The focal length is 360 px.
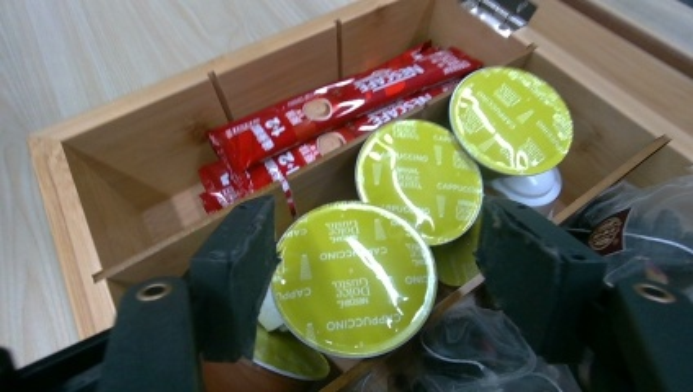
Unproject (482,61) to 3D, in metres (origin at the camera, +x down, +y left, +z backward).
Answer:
(-0.076, -0.078, -0.201)

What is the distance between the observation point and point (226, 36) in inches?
11.56

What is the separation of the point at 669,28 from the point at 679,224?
27.7 cm

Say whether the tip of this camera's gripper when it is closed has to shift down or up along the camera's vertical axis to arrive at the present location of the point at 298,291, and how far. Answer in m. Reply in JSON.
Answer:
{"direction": "down", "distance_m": 0.019}

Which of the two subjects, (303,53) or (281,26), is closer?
(303,53)

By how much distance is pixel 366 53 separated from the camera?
8.21 inches

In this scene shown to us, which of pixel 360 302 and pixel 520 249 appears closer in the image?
pixel 520 249

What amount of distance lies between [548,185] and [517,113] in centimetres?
4.6

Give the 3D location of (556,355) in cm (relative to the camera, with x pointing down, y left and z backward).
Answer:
(2.9, -3.9, -6.5)

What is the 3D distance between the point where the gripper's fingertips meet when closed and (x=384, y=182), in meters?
0.028

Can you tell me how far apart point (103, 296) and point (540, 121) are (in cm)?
17.7

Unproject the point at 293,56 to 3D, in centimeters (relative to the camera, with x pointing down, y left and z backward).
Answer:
(-7.1, 2.7, -18.1)

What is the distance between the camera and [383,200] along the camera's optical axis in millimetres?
135

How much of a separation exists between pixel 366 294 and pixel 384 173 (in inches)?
2.25

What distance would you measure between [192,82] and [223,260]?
12.4 cm

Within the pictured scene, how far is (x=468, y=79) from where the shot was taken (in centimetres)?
15.7

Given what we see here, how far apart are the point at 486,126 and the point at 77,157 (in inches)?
6.89

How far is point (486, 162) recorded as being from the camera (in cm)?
14.4

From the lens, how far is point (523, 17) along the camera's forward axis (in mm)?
182

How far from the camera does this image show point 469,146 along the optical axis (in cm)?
14.5

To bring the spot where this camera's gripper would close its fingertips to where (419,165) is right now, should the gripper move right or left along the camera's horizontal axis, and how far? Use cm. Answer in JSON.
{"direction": "right", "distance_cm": 2.0}

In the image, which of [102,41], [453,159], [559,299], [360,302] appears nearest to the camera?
[559,299]

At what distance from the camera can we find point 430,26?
0.221 metres

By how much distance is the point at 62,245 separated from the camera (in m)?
0.123

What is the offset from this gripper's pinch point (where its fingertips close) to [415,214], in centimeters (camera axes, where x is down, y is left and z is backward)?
(0.1, -1.8, -2.3)

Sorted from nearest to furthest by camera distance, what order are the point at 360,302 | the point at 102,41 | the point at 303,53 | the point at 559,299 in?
the point at 559,299 < the point at 360,302 < the point at 303,53 < the point at 102,41
